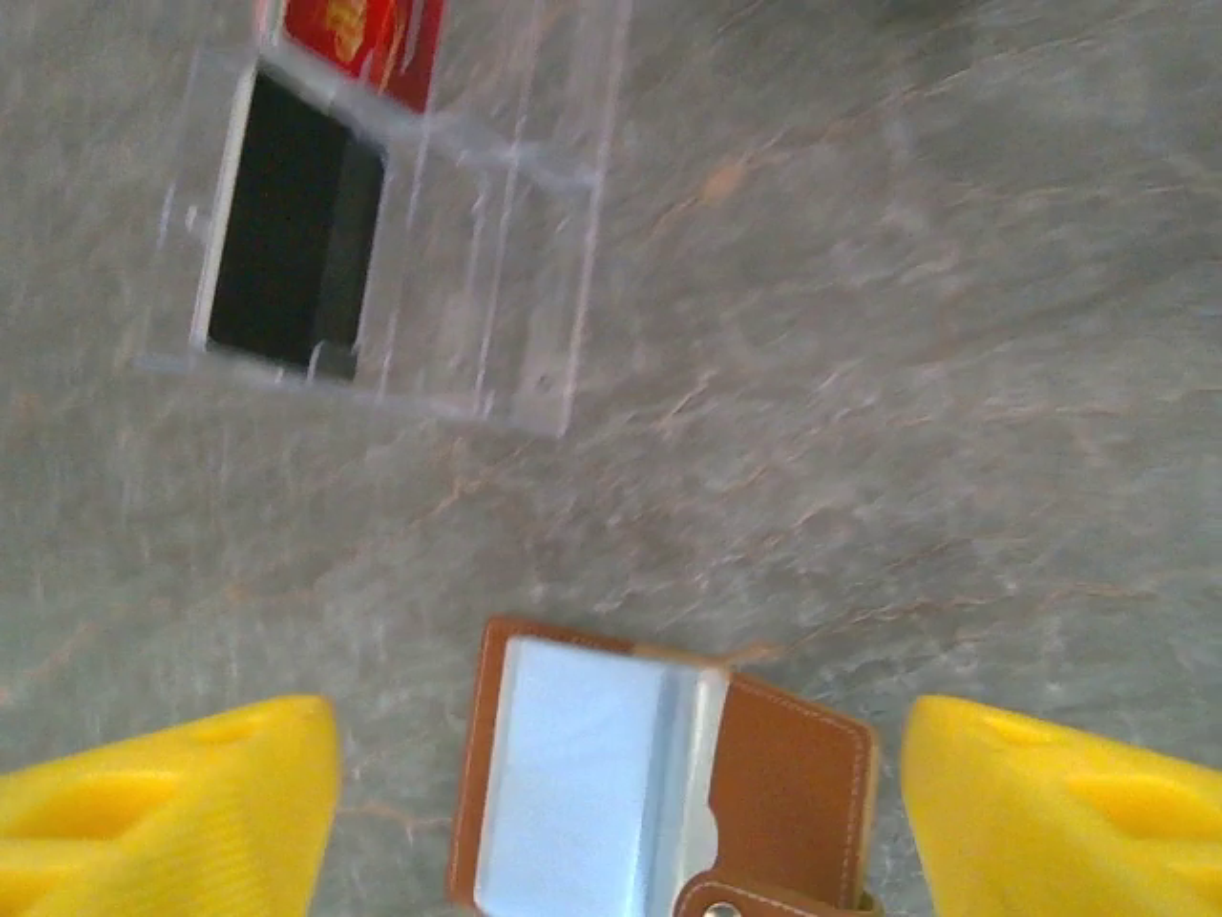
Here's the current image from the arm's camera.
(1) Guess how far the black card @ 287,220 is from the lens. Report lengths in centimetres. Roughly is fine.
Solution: about 23 cm
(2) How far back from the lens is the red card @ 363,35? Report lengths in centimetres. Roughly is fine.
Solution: about 24 cm
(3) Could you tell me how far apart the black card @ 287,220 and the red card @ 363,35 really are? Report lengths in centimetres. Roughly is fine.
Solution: about 7 cm
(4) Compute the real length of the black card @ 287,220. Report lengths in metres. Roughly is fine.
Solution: about 0.08 m
